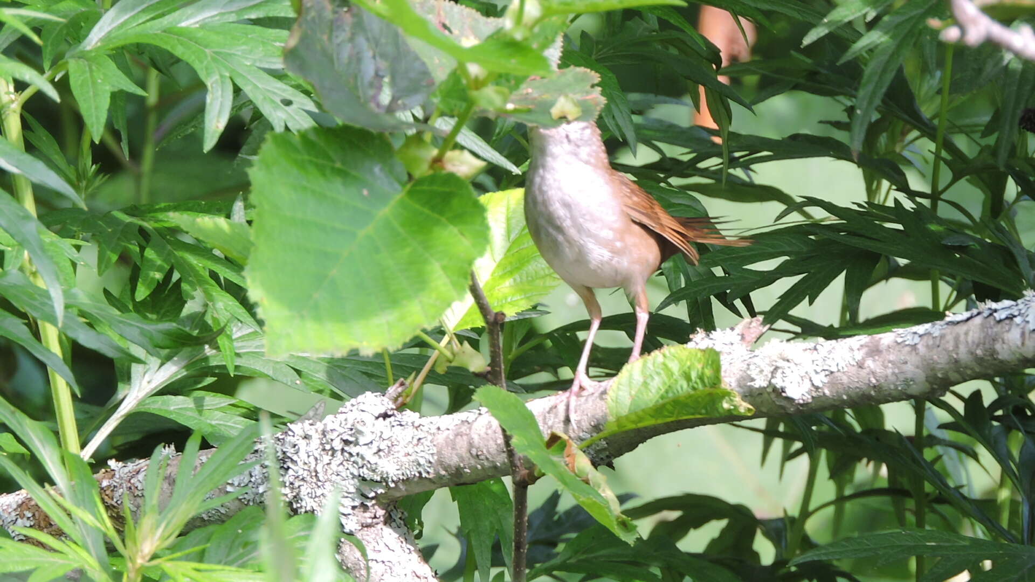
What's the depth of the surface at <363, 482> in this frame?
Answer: 18.8 in
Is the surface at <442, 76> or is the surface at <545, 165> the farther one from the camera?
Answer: The surface at <545, 165>
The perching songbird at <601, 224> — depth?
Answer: 20.3 in
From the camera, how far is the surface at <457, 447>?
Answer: 18.1 in
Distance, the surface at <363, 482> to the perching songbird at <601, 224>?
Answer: 4.9 in
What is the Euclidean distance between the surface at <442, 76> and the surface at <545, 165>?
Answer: 6.4 in
